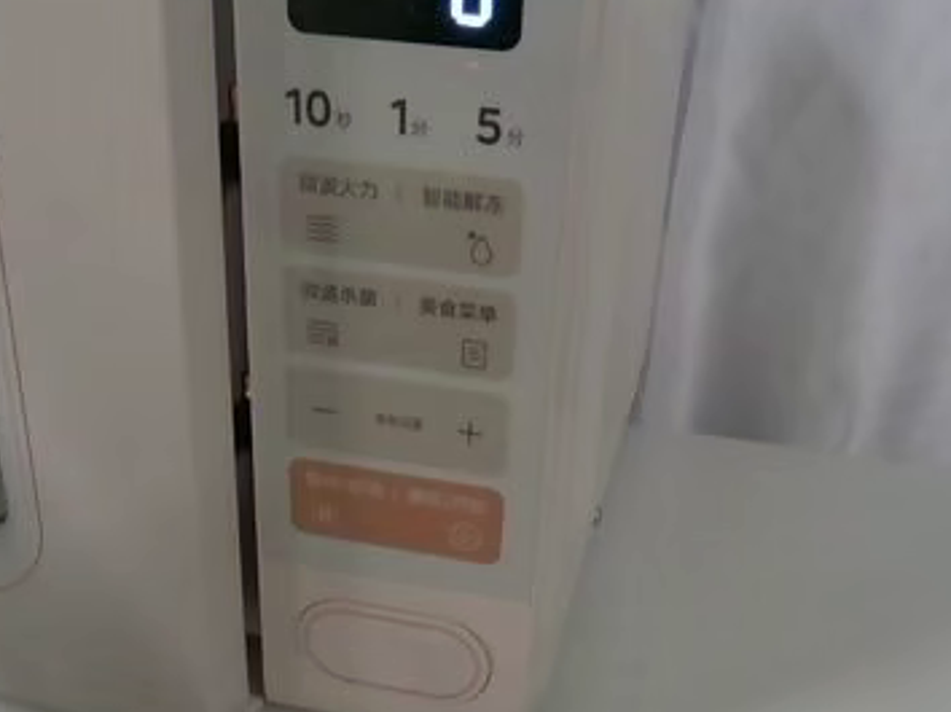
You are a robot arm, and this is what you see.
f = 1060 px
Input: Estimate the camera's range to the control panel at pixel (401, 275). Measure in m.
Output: about 0.253 m
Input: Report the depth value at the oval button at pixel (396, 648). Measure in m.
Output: about 0.304 m
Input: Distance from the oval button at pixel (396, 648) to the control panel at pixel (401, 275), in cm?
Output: about 11.1 cm
